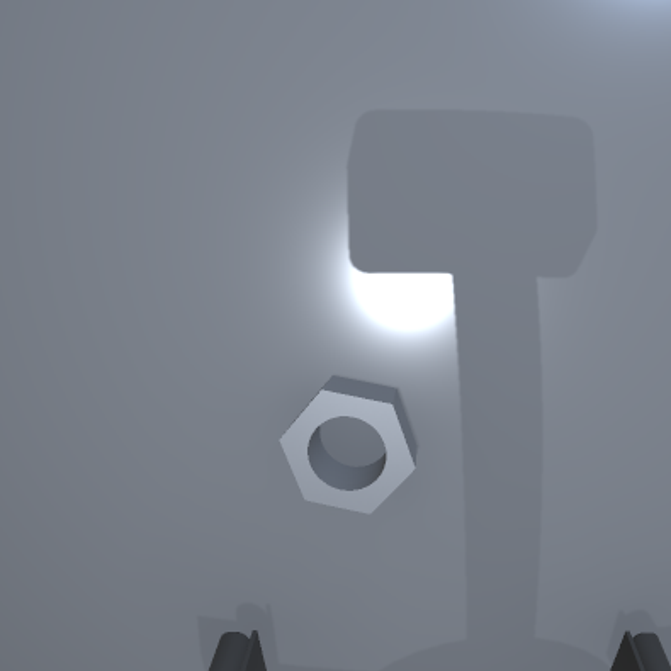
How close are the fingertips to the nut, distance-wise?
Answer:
57 mm in a straight line.
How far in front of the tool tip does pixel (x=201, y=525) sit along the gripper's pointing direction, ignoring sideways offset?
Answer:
Something like 17 mm.
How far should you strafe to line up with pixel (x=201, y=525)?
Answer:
Best guess: 65 mm to the left.
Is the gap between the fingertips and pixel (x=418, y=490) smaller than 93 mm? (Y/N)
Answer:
Y
